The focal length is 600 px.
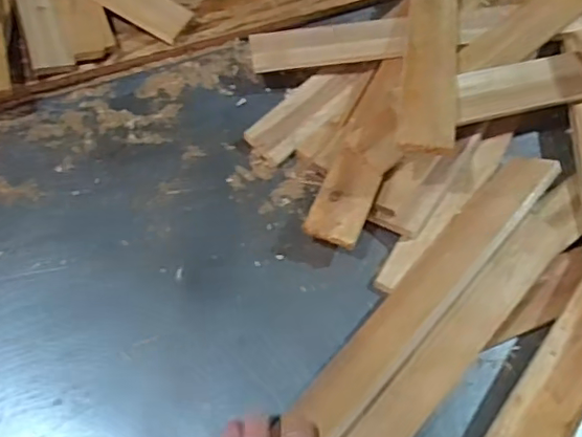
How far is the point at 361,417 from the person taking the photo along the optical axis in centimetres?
58.2

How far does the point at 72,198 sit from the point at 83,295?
0.403 feet

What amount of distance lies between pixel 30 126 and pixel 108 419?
38.1 centimetres

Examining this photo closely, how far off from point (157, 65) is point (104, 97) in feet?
0.283

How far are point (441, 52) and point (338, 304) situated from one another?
0.318 metres

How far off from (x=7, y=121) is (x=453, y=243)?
565 millimetres

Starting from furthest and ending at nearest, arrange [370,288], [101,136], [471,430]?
1. [101,136]
2. [370,288]
3. [471,430]

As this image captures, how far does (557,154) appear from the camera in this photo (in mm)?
778

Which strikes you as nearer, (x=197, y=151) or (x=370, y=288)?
(x=370, y=288)

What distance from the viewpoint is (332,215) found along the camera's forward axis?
26.67 inches

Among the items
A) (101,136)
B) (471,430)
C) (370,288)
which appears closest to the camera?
(471,430)

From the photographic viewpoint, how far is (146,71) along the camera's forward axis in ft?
2.627

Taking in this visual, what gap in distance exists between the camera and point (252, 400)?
24.13 inches

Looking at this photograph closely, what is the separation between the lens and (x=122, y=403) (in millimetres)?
609

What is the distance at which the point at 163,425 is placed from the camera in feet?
1.975

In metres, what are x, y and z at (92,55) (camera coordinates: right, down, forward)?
(-0.265, -0.219, 0.782)

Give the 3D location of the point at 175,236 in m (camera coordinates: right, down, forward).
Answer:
(-0.134, 0.021, 0.695)

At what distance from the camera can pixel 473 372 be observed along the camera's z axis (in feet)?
2.109

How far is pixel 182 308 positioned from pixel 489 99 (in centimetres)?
43.2

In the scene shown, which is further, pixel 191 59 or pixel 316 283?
pixel 191 59

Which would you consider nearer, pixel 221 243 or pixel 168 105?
pixel 221 243

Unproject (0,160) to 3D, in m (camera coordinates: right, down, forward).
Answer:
(-0.357, -0.070, 0.715)

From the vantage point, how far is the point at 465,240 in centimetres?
67.1
